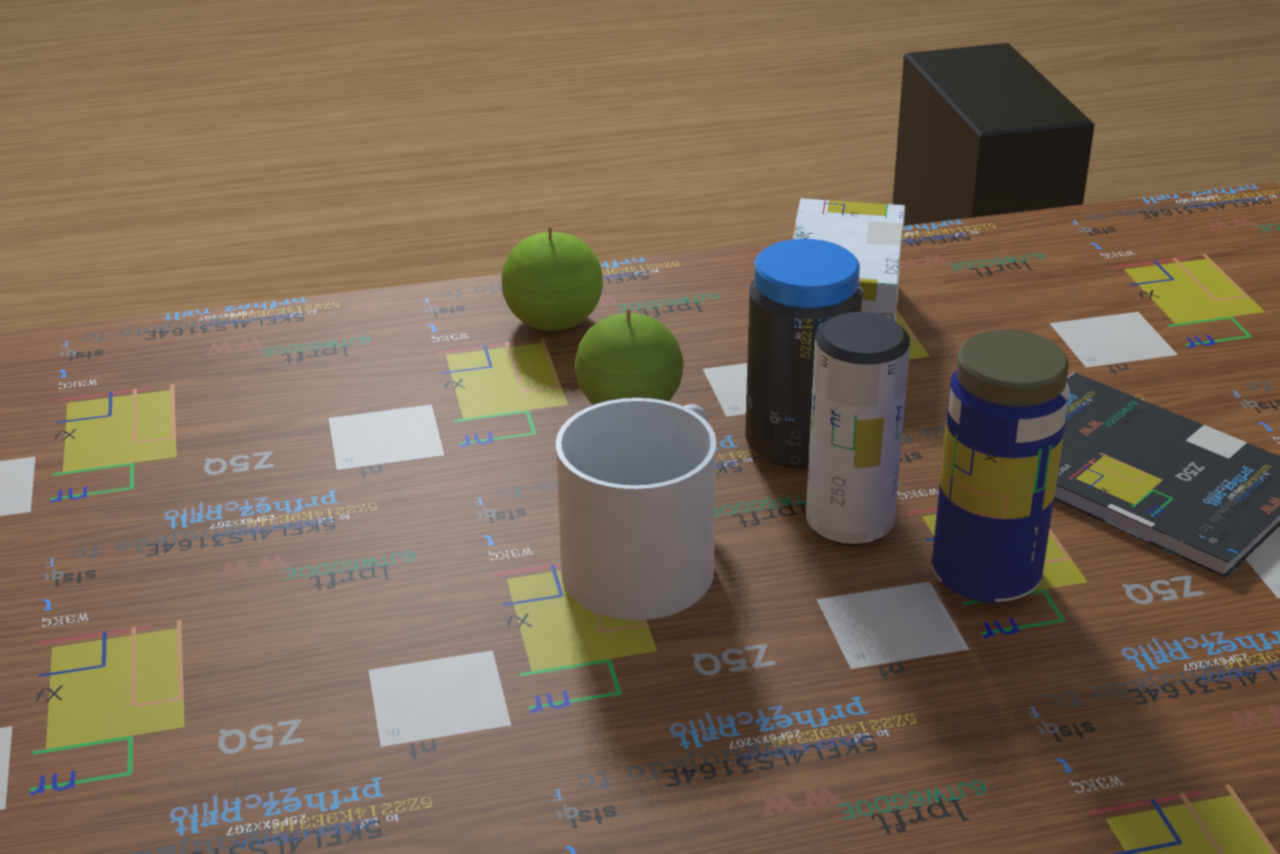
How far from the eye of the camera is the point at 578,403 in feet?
3.91

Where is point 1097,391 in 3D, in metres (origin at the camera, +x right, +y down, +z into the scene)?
(0.301, -0.023, 1.177)

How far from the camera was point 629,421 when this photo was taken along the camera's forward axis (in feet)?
3.40

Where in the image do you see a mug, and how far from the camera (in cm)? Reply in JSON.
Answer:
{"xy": [637, 526], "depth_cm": 97.0}

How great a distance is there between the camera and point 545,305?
123.3 centimetres

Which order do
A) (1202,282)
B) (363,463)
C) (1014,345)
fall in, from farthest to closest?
(1202,282) → (363,463) → (1014,345)

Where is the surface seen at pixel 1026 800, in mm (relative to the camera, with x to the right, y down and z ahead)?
(192, 186, 890)

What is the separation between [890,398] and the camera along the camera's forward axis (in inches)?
39.53

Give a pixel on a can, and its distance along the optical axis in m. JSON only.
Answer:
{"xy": [856, 427], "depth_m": 1.010}

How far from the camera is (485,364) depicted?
1.23 m

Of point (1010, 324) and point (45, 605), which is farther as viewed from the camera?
point (1010, 324)

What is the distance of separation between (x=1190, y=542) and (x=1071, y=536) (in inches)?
2.68

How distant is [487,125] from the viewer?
332.7 cm

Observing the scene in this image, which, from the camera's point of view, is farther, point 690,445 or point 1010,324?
point 1010,324

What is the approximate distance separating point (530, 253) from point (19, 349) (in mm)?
366

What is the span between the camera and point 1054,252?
1361 millimetres

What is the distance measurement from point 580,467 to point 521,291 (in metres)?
0.24

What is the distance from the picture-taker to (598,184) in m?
3.12

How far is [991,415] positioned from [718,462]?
0.24 m
